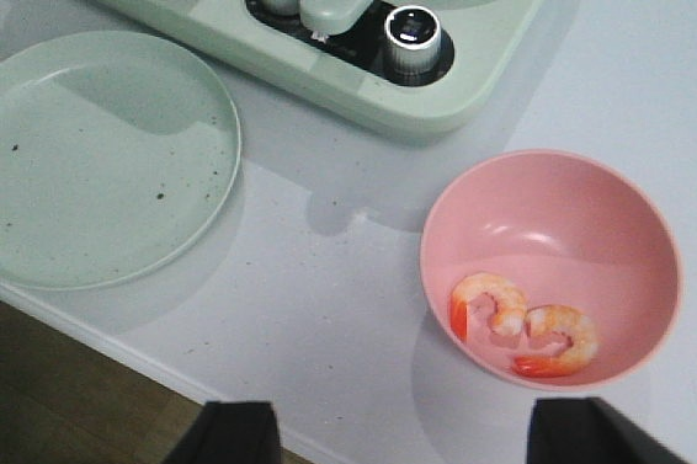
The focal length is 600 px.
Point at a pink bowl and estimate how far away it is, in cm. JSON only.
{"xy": [548, 220], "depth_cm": 36.3}
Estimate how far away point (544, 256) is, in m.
0.368
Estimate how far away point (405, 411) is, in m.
0.343
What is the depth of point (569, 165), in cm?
33.8
